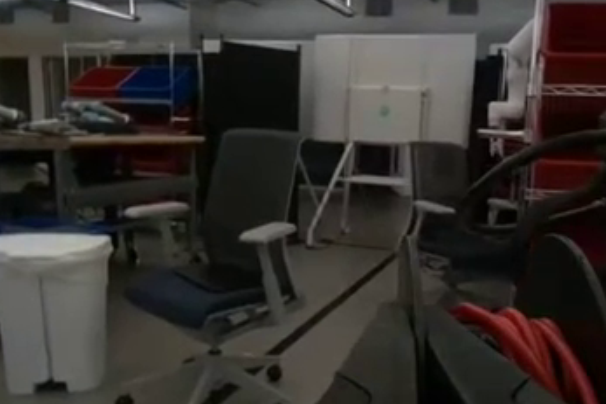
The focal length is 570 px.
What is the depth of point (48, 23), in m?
5.605
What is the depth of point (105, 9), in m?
5.731
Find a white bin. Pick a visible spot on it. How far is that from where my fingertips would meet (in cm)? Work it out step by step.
Where the fingertips would meet: pixel (419, 332), depth ≈ 11.0 cm
White bin: pixel (46, 264), depth ≈ 214.6 cm
Ahead = object depth − fingertip depth = 214.6 − 11.0 = 203.6 cm
Right of the fingertips ≈ -123.6 cm
Down from the fingertips ≈ 10.0 cm
Straight-line distance = √(ahead² + right² + down²) = √(203.6² + (-123.6)² + 10.0²) = 238.4 cm
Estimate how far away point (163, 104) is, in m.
4.670
